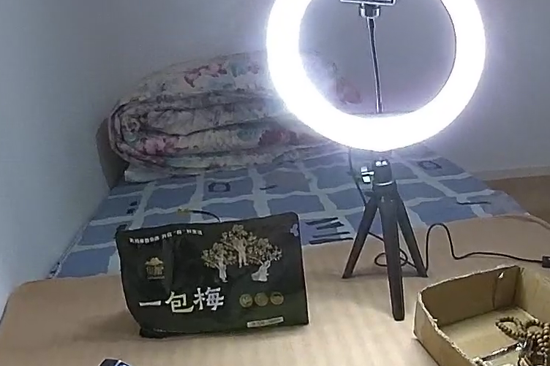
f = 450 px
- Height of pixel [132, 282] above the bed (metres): 0.08
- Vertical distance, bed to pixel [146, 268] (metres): 0.10
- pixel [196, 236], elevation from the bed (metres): 0.13
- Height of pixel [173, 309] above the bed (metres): 0.04
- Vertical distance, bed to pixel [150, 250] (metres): 0.12
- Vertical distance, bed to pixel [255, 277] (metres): 0.07
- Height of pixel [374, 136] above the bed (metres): 0.23
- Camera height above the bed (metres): 0.34
